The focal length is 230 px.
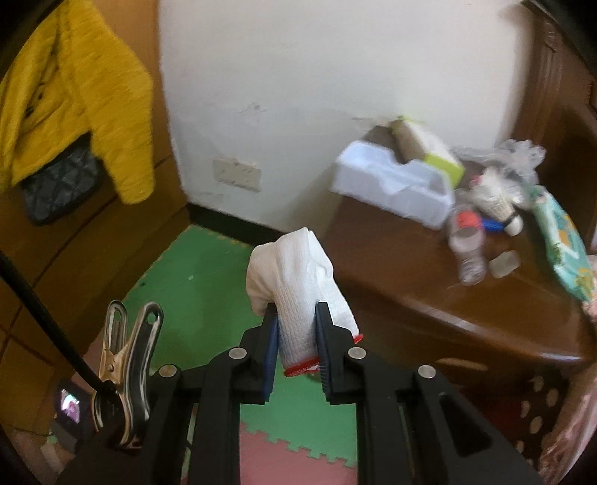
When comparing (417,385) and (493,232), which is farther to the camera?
(493,232)

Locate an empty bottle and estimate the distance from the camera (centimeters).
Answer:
(468, 243), 15.6 centimeters

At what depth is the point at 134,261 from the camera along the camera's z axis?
660 mm

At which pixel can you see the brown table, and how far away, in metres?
[392,269], 0.152 metres

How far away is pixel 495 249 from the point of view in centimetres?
17.2

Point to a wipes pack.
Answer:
(563, 243)

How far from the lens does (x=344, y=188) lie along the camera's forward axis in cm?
20.1

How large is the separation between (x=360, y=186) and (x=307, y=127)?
1.157 ft

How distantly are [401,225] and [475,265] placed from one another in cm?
7.5

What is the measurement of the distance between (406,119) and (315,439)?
0.75 metres

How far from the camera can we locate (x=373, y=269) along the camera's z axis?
5.97 inches

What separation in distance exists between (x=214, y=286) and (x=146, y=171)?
1.454 feet

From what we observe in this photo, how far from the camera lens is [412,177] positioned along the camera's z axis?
0.725 feet

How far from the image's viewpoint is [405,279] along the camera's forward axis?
0.15 metres

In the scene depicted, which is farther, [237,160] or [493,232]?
[237,160]

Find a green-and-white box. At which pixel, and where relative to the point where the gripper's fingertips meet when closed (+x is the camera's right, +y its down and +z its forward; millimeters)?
[429, 146], offset (158, -164, 98)

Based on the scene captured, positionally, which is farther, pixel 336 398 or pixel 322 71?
pixel 322 71

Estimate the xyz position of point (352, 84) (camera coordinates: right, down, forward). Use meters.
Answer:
(0.104, -0.330, 0.360)

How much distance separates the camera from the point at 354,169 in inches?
7.34

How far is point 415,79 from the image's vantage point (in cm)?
30.1

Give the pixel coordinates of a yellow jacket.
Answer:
(74,93)

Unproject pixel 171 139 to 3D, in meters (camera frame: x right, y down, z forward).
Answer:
(-0.437, -0.377, 0.625)

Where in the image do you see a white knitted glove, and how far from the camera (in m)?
(294, 269), 0.128 m
